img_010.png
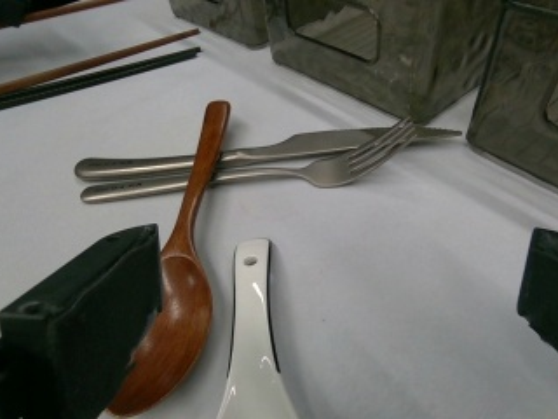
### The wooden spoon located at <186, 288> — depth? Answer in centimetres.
15.7 cm

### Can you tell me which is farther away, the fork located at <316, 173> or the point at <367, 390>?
The fork located at <316, 173>

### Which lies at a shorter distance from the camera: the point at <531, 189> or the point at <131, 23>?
The point at <531, 189>

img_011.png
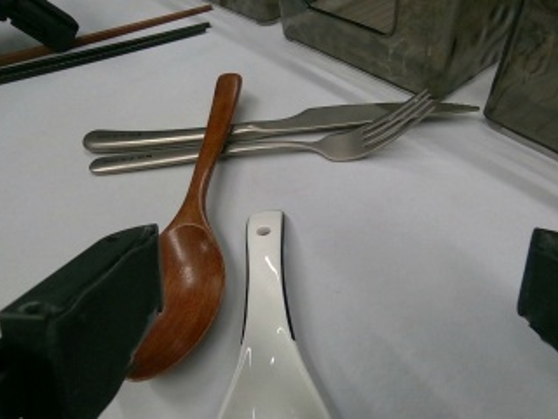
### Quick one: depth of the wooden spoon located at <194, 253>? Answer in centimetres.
15.4 cm

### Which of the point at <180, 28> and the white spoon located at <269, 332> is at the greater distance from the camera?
The point at <180, 28>

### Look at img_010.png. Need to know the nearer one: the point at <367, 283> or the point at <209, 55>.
The point at <367, 283>

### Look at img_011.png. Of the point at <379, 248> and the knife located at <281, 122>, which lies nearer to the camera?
The point at <379, 248>

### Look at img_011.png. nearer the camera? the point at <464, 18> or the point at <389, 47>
The point at <464, 18>

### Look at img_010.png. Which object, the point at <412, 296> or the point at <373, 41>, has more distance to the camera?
The point at <373, 41>

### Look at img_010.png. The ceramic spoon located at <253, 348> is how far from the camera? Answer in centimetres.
13.8 cm

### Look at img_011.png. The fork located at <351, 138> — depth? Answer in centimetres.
20.2 cm

